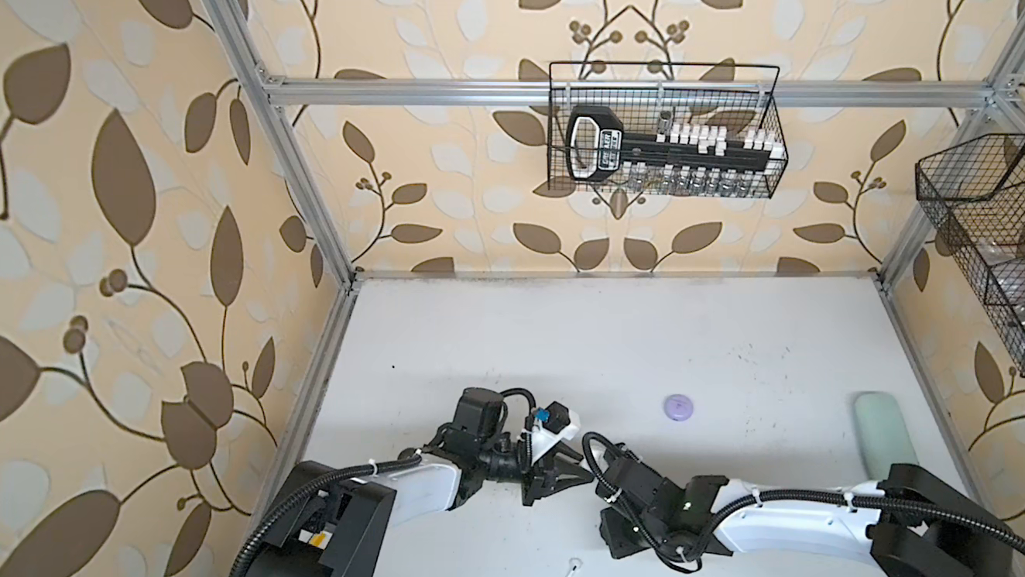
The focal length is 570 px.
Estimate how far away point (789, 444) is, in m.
0.980
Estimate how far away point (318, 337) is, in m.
1.187
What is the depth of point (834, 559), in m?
0.522
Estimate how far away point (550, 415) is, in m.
0.752
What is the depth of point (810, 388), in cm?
105.7
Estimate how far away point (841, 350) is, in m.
1.104
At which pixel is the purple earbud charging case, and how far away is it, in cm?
(677, 407), 100.3 cm
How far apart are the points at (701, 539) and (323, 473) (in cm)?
38.0
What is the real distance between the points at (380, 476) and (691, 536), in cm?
33.2
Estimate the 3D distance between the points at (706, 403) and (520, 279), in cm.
47.7
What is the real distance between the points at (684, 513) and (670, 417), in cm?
37.4
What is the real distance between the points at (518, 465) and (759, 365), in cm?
53.4
